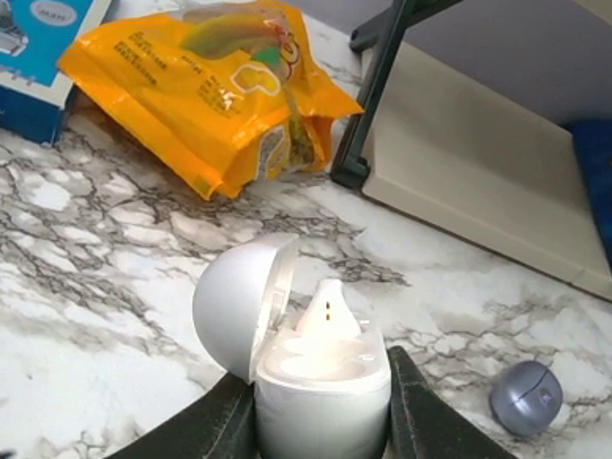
Q1. Between point column 461, row 218 and point column 133, row 420, which is further from where the shot was taken?
A1. point column 461, row 218

Q2. What's the camera's distance to point column 406, row 232? Use cm.
A2. approximately 51.3 cm

Q3. does the camera sit more than 20 cm from point column 33, row 294
A3. yes

Q4. How far from the camera would you say point column 390, row 147 is? Use cm.
A4. approximately 53.2 cm

Q5. Range to point column 13, row 155? Use cm.
A5. approximately 38.9 cm

Q6. If I'm looking through this camera, how far away is point column 432, row 133? Use cm.
A6. approximately 58.3 cm

